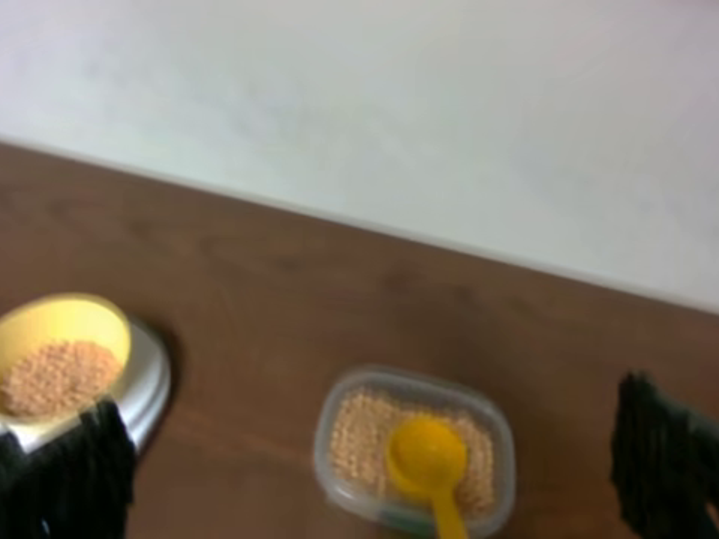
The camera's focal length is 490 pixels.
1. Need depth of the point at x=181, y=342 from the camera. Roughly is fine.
It's about 0.51 metres away.
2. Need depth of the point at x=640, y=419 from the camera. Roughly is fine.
It's about 0.08 metres away.
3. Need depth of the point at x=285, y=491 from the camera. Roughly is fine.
It's about 0.42 metres away.
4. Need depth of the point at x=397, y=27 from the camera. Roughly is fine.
It's about 0.50 metres away.
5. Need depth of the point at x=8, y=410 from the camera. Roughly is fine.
It's about 0.38 metres away.
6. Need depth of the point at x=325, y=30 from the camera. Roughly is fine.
It's about 0.51 metres away.
